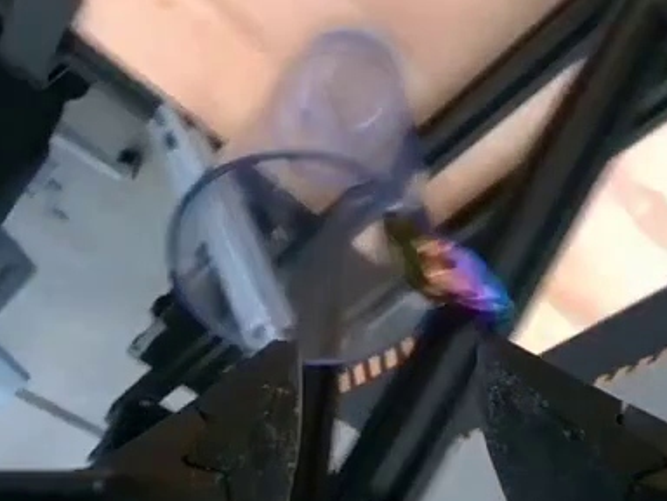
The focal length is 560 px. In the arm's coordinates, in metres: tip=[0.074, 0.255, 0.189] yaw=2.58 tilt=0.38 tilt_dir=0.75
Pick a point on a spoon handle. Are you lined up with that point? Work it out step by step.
Spoon handle: pixel (461, 280)
Where the gripper would land: (413, 8)
Offset right in the image ≈ 0.017 m
Offset up in the image ≈ -0.022 m
Image right, in the arm's axes = (cos(yaw), sin(yaw)) = (cos(2.58), sin(2.58)) = (-0.846, 0.533)
Image up, in the arm's axes = (-sin(yaw), cos(yaw)) = (-0.533, -0.846)
Move = offset right × image right + offset up × image up = 0.017 × (-0.846, 0.533) + (-0.022) × (-0.533, -0.846) = (-0.003, 0.028) m
New position = tip + move = (0.074, 0.255) + (-0.003, 0.028) = (0.071, 0.283) m
Length of the move = √((-0.003)² + 0.028²) = 0.028 m
Lined up (within 0.02 m)? 0.028 ≥ 0.02, so no
